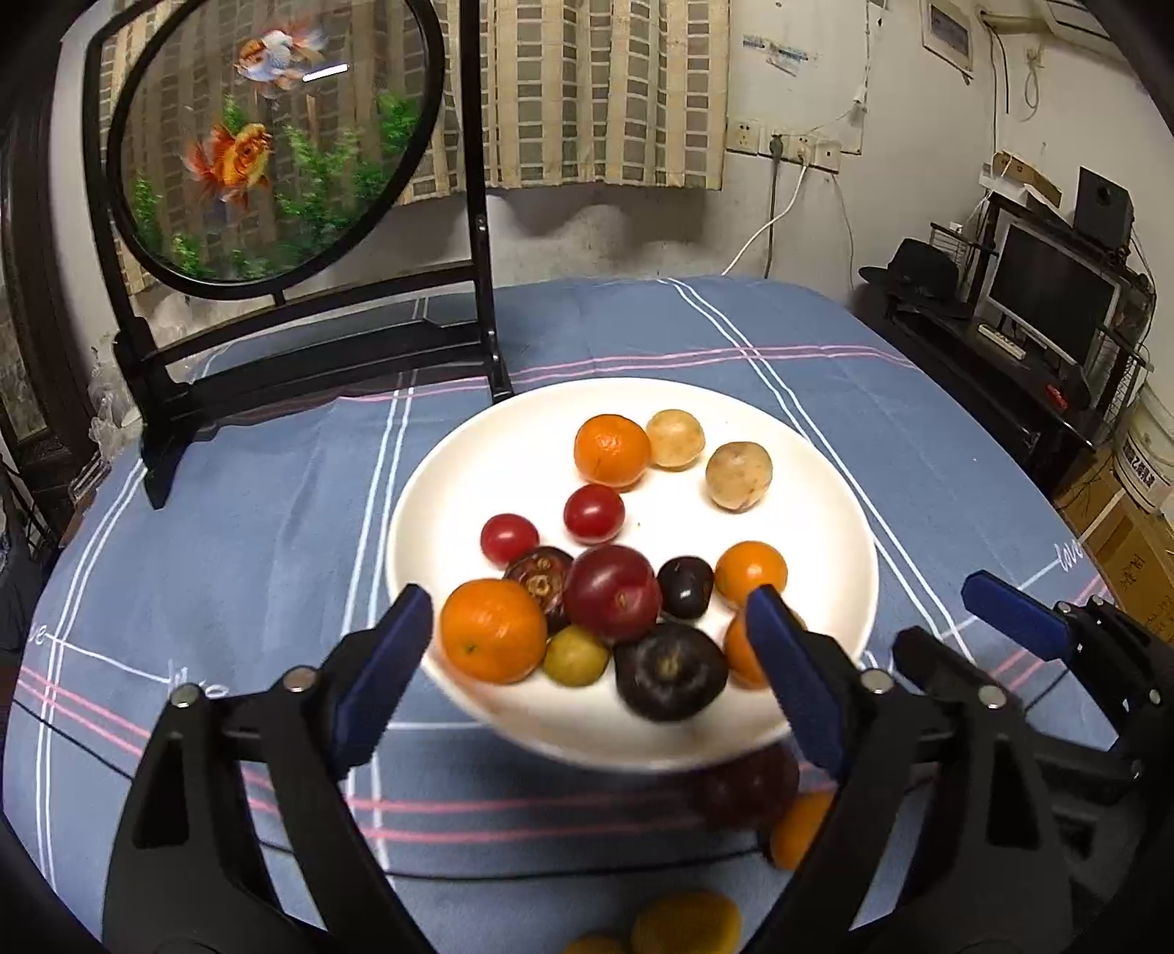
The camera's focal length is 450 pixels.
1. For a person facing the camera, which one is on their left, the dark fruit at [670, 670] or the framed goldfish screen?
the dark fruit
2. Which way would a fan aimed from the red plum at the framed goldfish screen push the air, right or left as seen by the camera?
left
